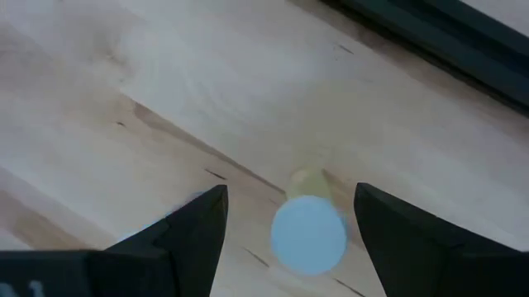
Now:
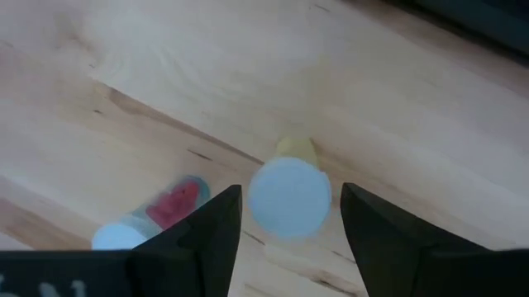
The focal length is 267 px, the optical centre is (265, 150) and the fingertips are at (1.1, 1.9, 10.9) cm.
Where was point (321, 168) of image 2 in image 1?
[334, 201]
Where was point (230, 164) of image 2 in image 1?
[245, 186]
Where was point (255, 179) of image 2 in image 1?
[279, 211]
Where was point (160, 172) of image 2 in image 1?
[175, 188]
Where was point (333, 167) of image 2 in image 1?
[343, 197]
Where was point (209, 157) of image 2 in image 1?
[224, 176]
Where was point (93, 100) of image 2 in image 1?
[117, 112]
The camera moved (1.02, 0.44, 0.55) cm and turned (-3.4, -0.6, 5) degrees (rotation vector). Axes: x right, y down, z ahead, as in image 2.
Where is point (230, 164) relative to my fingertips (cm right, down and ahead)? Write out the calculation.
Match in image 1: (245, 186)
Lens distortion: small
With the camera's turn undone = (245, 186) rotated by (3.4, 0.6, -5) degrees = (250, 171)
Parallax in x = 250 - 230 = 20 px
Pixels from centre = 250 - 265 = -15 px
Depth = (focal length * move right - pixels from centre * move ahead) / parallax = (267 * 1.02 - (-15) * 0.55) / 20 = (272.34 - (-8.25)) / 20 = 280.59 / 20 = 14.0 cm
Right of the camera = (x - centre x) * depth / focal length = (230 - 265) * 14.0 / 267 = -1.8 cm
Down from the camera = (y - centre y) * depth / focal length = (164 - 150) * 14.0 / 267 = 0.7 cm
Offset = (right, down, depth) - fingertips = (-1.8, 0.7, 14.0) - (1.1, 1.9, 10.9) = (-2.9, -1.2, 3.1) cm
Would closing now pinch that exact spot? no
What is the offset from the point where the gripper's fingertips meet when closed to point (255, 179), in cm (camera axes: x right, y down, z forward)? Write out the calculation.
Match in image 1: (279, 211)
Lens distortion: small
With the camera's turn undone = (279, 211) rotated by (3.4, 0.6, -5) degrees = (286, 193)
Parallax in x = 286 - 255 = 31 px
Pixels from centre = 286 - 265 = 21 px
Depth = (focal length * move right - pixels from centre * move ahead) / parallax = (267 * 1.02 - 21 * 0.55) / 31 = (272.34 - 11.55) / 31 = 260.79 / 31 = 8.4 cm
Right of the camera = (x - centre x) * depth / focal length = (255 - 265) * 8.4 / 267 = -0.3 cm
Down from the camera = (y - centre y) * depth / focal length = (179 - 150) * 8.4 / 267 = 0.9 cm
Offset = (right, down, depth) - fingertips = (-0.3, 0.9, 8.4) - (1.1, 1.9, 10.9) = (-1.4, -1.0, -2.5) cm
Would closing now pinch that exact spot? maybe
